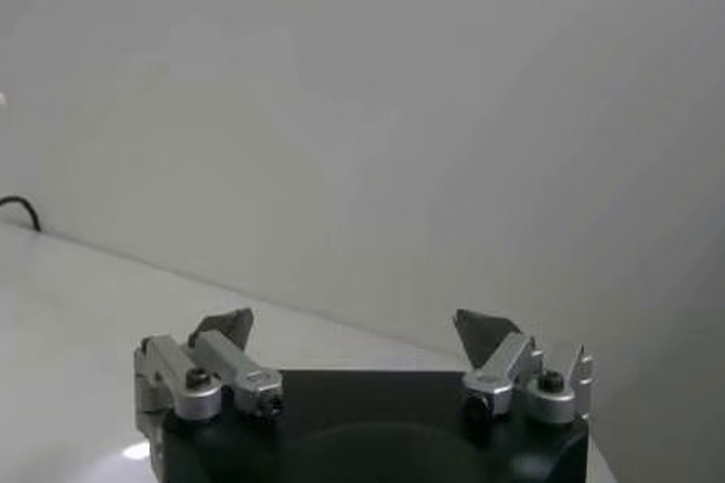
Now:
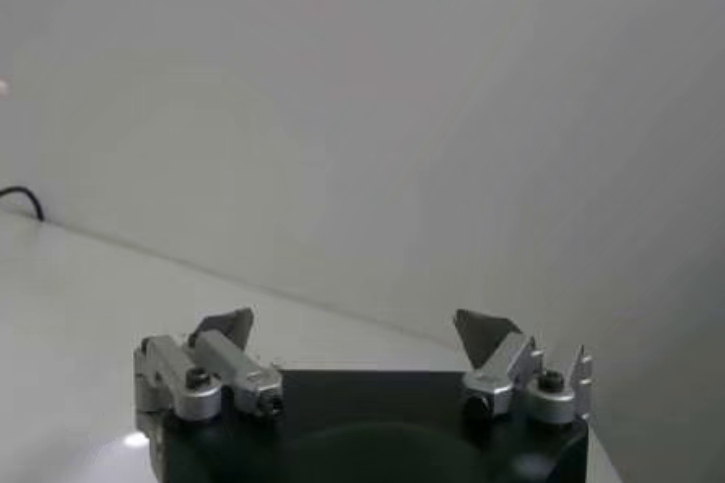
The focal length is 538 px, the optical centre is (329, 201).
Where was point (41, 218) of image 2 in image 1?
[38, 229]
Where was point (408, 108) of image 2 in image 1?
[403, 114]
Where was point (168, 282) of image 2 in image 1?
[165, 290]
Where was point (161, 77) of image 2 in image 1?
[157, 86]
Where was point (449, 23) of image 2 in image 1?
[442, 30]
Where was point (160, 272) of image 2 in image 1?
[157, 280]
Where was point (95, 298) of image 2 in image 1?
[92, 307]
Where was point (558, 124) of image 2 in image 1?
[552, 128]
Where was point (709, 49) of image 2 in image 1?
[700, 53]
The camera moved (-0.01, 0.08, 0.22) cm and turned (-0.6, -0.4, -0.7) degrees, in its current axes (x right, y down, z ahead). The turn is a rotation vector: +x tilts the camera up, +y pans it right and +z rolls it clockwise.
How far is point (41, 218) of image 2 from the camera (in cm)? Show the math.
Same point in image 1: (38, 229)
Lens distortion: small
Corrected for the turn = (38, 229) rotated by (0.6, 0.4, 0.7) degrees = (43, 220)
Parallax in x = 43 - 41 = 2 px, too small to triangulate
Depth ≈ 62.4 cm
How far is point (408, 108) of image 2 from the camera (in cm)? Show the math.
Same point in image 1: (403, 114)
Lens distortion: small
Corrected for the turn = (403, 114) rotated by (0.6, 0.4, 0.7) degrees = (408, 109)
Parallax in y = 109 - 108 = 1 px, too small to triangulate
Depth ≈ 56.3 cm
